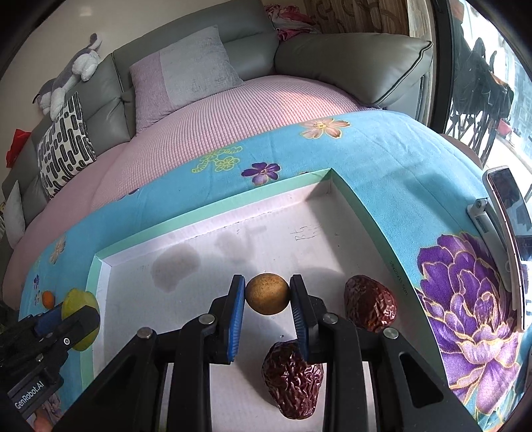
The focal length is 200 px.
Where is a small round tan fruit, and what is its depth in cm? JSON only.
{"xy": [267, 298], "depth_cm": 11.0}
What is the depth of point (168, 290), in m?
0.173
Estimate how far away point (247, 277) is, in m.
0.166
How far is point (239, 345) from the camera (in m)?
0.133
